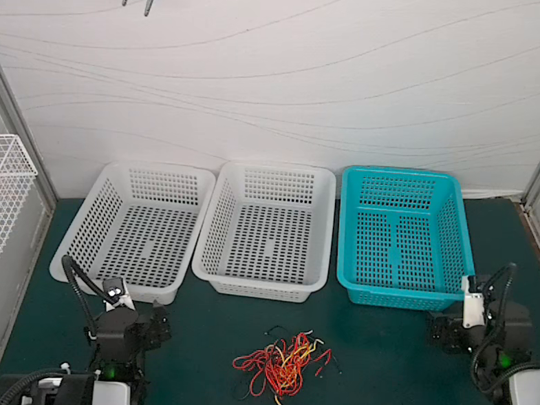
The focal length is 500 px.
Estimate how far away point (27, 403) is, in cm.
52.8
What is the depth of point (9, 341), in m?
0.997
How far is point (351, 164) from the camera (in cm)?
118.8
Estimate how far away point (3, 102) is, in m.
1.023
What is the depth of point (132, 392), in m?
0.720
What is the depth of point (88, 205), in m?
1.102
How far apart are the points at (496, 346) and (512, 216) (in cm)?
58.1
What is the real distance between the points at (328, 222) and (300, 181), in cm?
16.5
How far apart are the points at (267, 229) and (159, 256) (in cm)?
25.7
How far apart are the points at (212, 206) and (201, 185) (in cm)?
9.7
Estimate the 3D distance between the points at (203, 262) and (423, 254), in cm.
49.9
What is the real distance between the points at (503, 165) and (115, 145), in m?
0.914
